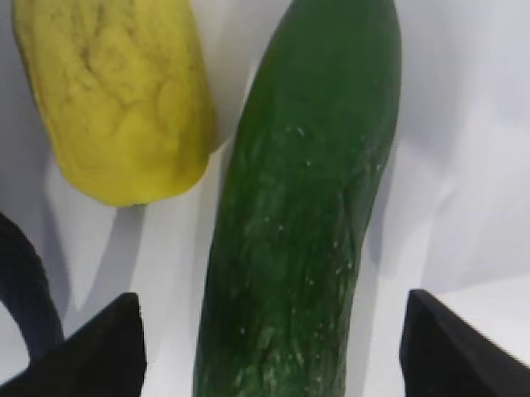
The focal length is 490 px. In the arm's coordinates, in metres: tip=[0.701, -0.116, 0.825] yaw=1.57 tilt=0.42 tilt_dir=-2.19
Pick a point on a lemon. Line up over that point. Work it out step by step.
Lemon: pixel (116, 96)
Spot straight below the gripper: (269, 324)
Offset right in the picture ~ -0.033 m
Offset up in the picture ~ 0.055 m
Picture right, in the arm's axes = (cos(yaw), sin(yaw)) = (cos(1.57), sin(1.57)) = (0.001, 1.000)
Picture up, in the arm's axes = (-sin(yaw), cos(yaw)) = (-1.000, 0.001)
Move = offset right * picture right + offset up * picture up = -0.033 * (0.001, 1.000) + 0.055 * (-1.000, 0.001) = (-0.055, -0.033) m
New position = tip + move = (0.701, -0.116) + (-0.055, -0.033) = (0.646, -0.149) m
Distance to move = sqrt((-0.055)**2 + (-0.033)**2) = 0.064 m
Lined up to begin with (within 0.02 m)? 0.064 >= 0.02, so no
